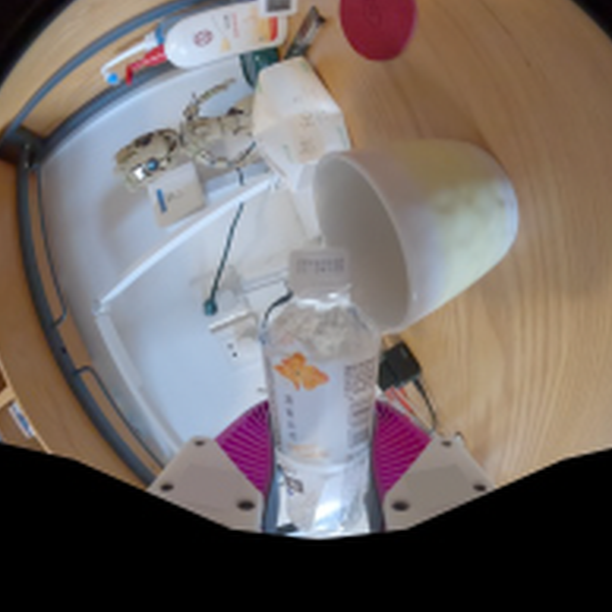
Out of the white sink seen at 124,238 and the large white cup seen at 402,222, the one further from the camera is the white sink.
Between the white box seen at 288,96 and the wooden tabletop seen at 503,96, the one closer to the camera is the wooden tabletop.
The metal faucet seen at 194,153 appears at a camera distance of 29.2 centimetres.
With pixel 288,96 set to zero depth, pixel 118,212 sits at 17.6 centimetres.
